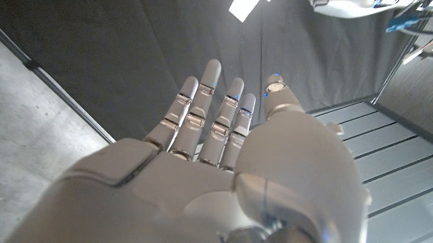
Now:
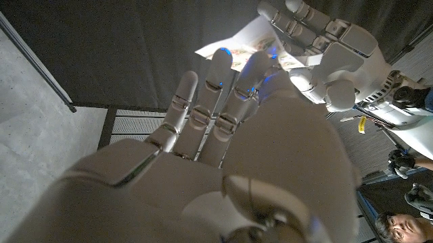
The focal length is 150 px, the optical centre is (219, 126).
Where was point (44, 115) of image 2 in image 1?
hidden
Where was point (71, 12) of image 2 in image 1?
[122, 85]
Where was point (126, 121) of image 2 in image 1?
hidden
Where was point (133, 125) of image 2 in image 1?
hidden
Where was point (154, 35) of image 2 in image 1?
[182, 76]
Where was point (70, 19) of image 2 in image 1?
[122, 91]
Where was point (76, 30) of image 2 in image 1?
[127, 98]
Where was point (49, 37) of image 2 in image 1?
[111, 111]
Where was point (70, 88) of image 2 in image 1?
hidden
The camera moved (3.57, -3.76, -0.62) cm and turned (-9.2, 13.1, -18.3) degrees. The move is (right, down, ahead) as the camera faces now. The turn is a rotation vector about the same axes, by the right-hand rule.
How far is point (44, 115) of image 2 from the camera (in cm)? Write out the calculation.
In image 1: hidden, so can't triangulate
Depth ≈ 72.0 cm
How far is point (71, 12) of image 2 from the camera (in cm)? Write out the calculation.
In image 1: (122, 85)
Lens distortion: small, but non-square pixels can throw off triangulation
Depth ≈ 46.0 cm
